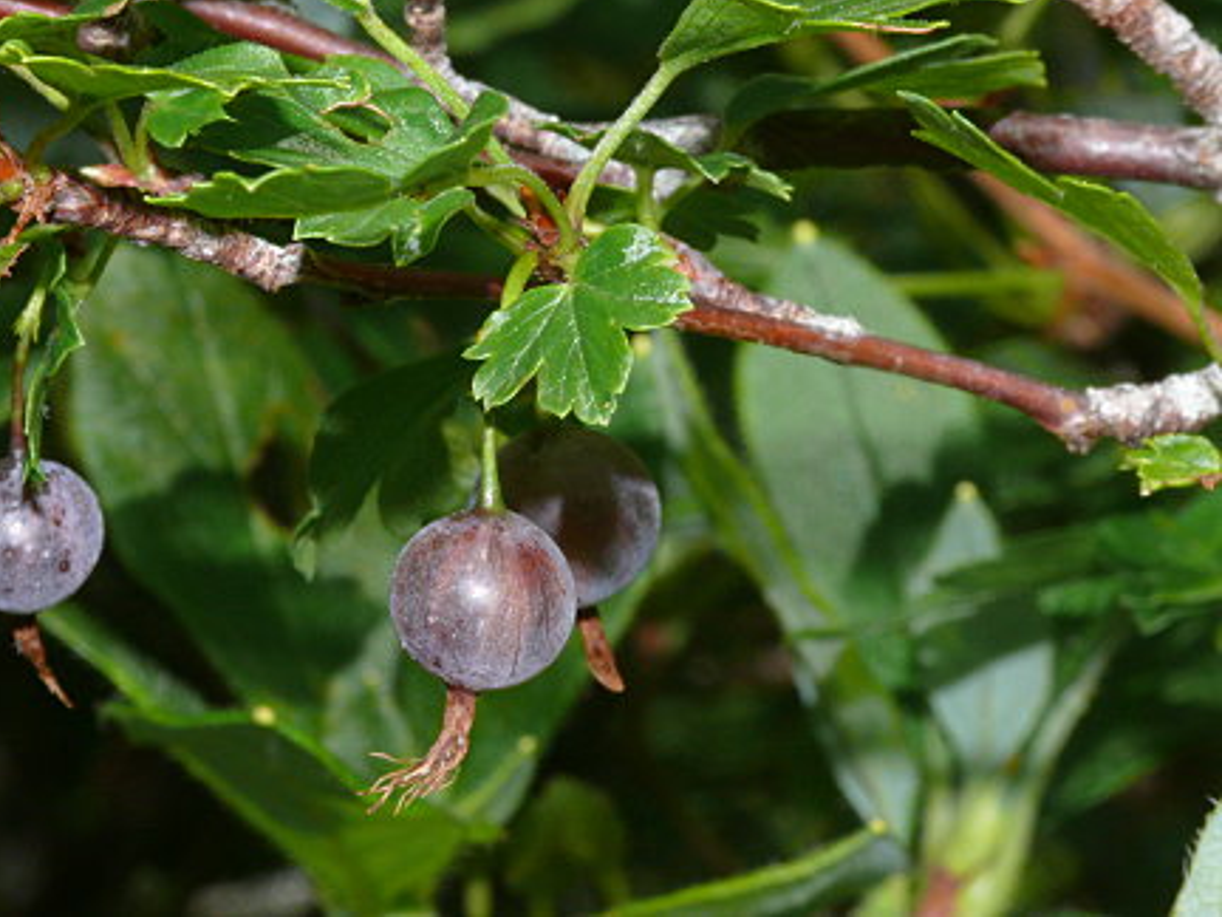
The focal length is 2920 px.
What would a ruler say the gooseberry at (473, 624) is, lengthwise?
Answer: approximately 0.7 inches
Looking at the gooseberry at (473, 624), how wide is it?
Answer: approximately 0.4 inches
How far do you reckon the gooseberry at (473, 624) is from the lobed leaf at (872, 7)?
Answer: approximately 1.5 inches
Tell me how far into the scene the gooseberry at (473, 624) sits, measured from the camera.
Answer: approximately 6.2 inches
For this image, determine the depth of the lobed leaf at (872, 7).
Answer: approximately 6.1 inches
